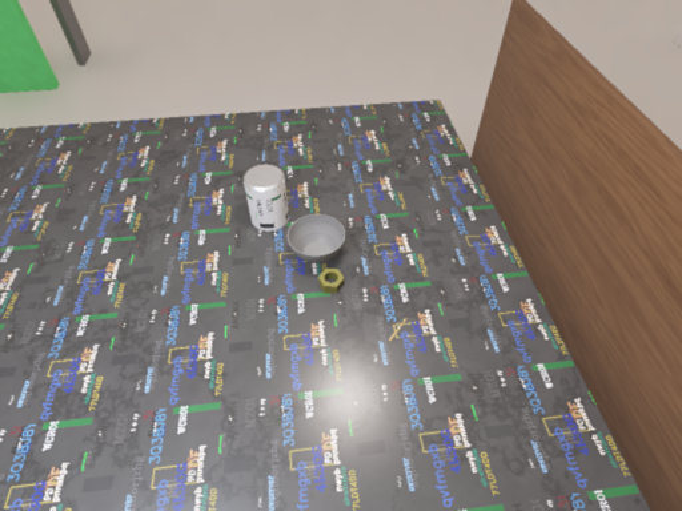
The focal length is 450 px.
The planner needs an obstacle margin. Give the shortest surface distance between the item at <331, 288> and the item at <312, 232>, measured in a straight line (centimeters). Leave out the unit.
1.4

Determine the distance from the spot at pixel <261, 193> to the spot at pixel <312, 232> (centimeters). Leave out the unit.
12.0

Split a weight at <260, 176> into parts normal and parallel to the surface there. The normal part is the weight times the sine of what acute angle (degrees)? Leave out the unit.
90

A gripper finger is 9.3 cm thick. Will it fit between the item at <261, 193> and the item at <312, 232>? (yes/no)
no

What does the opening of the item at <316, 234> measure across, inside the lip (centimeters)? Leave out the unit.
10.0

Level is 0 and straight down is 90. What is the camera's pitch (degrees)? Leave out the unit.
49

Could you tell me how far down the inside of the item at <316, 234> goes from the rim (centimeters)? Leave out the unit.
4.7

